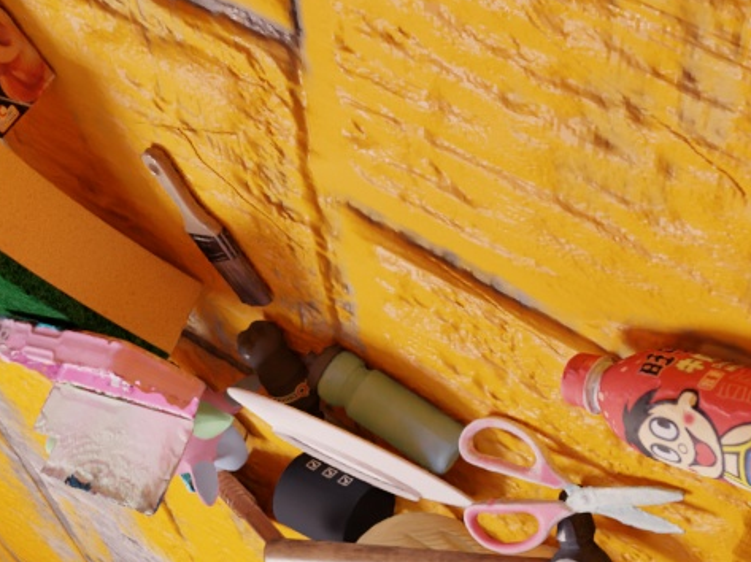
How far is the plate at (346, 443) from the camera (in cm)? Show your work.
Edges: (225, 392), (465, 507)
Actual size across the line of sight ≈ 20.1 cm
Apparent size = √((465 - 225)² + (507 - 392)²) = 266 px
Focal length ≈ 1460 px
Distance from the camera = focal length × actual size / apparent size = 1460 × 20.1 / 266 = 110.3 cm
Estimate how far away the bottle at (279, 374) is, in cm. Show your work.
Edges: (259, 320), (313, 414)
Actual size across the line of sight ≈ 8.3 cm
Apparent size = √((313 - 259)² + (414 - 320)²) = 108 px
Distance from the camera = focal length × actual size / apparent size = 1460 × 8.3 / 108 = 112.2 cm
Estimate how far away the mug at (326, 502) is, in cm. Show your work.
Edges: (286, 466), (391, 516)
Actual size across the line of sight ≈ 10.0 cm
Apparent size = √((391 - 286)² + (516 - 466)²) = 116 px
Distance from the camera = focal length × actual size / apparent size = 1460 × 10.0 / 116 = 125.9 cm
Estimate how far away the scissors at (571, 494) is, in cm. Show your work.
Edges: (462, 511), (684, 498)
Actual size across the line of sight ≈ 14.4 cm
Apparent size = √((684 - 462)² + (511 - 498)²) = 222 px
Distance from the camera = focal length × actual size / apparent size = 1460 × 14.4 / 222 = 94.7 cm
